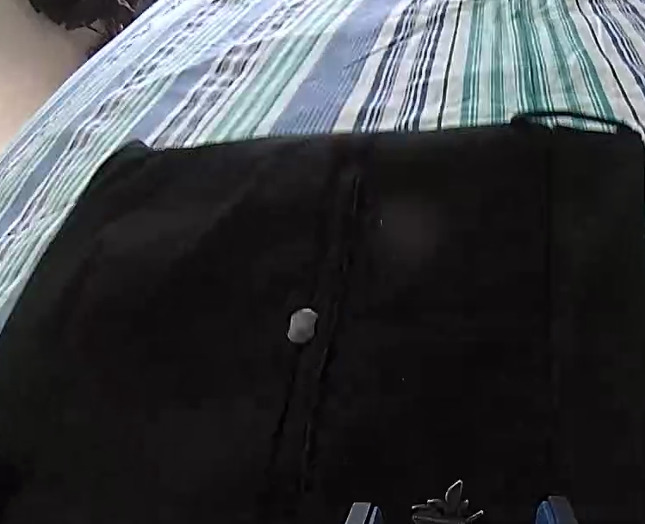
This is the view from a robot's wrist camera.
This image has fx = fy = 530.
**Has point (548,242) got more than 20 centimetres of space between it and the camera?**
nope

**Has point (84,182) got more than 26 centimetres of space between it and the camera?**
yep

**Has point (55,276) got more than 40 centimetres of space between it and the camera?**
nope

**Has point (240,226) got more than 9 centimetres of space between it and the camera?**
yep

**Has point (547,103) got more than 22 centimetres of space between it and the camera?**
yep

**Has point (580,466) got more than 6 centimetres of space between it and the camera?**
yep

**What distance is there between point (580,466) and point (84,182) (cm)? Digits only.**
49.9

